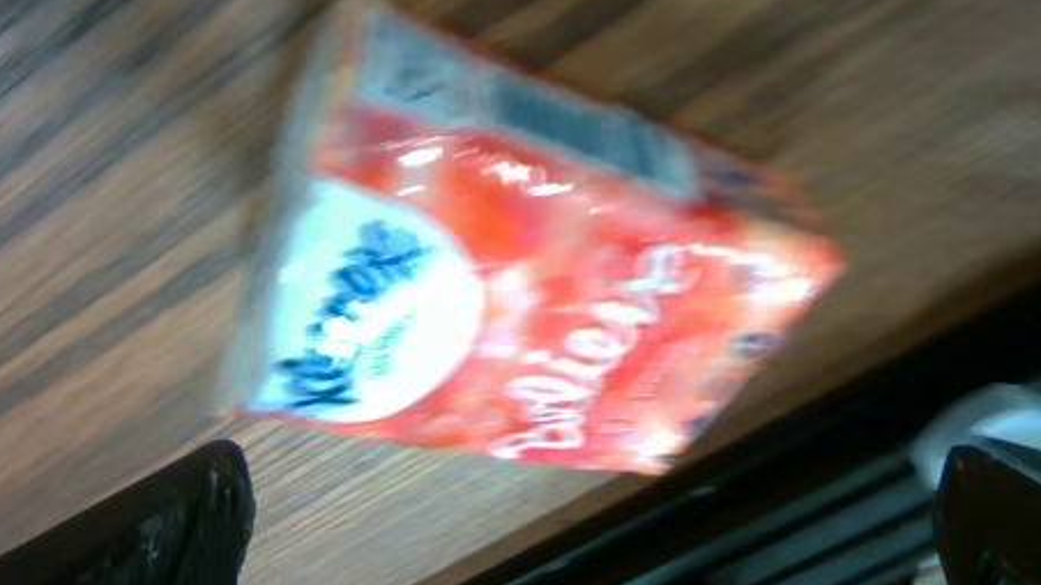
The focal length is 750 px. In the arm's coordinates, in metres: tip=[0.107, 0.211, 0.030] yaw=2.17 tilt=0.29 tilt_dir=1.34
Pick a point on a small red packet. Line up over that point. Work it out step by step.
Small red packet: at (537, 277)
Where the gripper would land: (575, 404)
Gap right in the image ~ -0.004 m
Gap up in the image ~ 0.023 m
Image right, in the arm's axes = (cos(yaw), sin(yaw)) = (cos(2.17), sin(2.17)) = (-0.564, 0.826)
Image up, in the arm's axes = (-sin(yaw), cos(yaw)) = (-0.826, -0.564)
Move = gap right * image right + gap up * image up = -0.004 * (-0.564, 0.826) + 0.023 * (-0.826, -0.564) = (-0.017, -0.016) m
Target = tip + move = (0.107, 0.211) + (-0.017, -0.016) = (0.090, 0.195) m
Length of the move = sqrt((-0.017)**2 + (-0.016)**2) = 0.023 m
Lined up before moving (within 0.02 m)? 0.023 >= 0.02, so no
